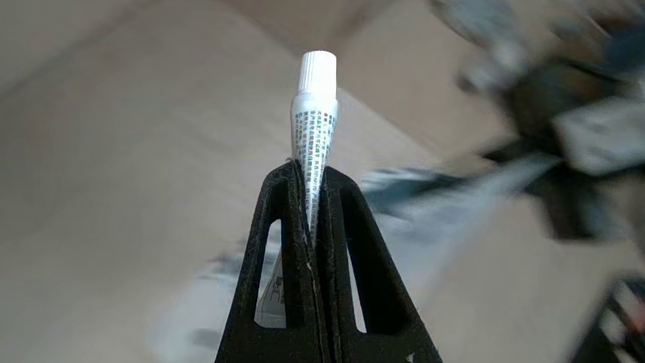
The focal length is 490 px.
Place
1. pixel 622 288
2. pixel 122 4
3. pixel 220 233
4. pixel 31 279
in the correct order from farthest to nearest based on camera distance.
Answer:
pixel 622 288 → pixel 122 4 → pixel 220 233 → pixel 31 279

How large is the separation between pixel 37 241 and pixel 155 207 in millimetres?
83

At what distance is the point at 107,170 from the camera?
353 millimetres

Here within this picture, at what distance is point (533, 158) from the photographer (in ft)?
1.02

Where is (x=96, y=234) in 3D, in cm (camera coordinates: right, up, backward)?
(-15.9, -3.7, -32.7)

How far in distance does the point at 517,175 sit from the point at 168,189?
23.9 cm

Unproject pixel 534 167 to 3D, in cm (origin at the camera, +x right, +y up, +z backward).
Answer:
(12.5, 0.8, -30.9)

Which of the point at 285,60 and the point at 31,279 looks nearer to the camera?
the point at 31,279

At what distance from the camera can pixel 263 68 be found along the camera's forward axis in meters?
0.45

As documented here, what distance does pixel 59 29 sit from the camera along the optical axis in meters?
0.40

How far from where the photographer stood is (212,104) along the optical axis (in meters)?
0.41

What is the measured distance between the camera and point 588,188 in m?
0.29

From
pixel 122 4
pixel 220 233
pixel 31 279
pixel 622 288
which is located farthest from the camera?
pixel 622 288

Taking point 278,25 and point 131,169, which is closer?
point 131,169

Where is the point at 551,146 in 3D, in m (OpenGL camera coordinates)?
(0.132, 0.020, -0.303)

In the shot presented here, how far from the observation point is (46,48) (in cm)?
38.8

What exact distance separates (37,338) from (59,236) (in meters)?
0.07

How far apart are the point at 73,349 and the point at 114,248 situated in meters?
0.07

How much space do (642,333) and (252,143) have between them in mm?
499

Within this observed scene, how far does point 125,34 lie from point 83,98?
0.08 m

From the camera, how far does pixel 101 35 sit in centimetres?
41.2

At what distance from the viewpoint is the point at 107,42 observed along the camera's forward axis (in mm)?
410

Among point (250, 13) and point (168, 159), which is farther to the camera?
point (250, 13)
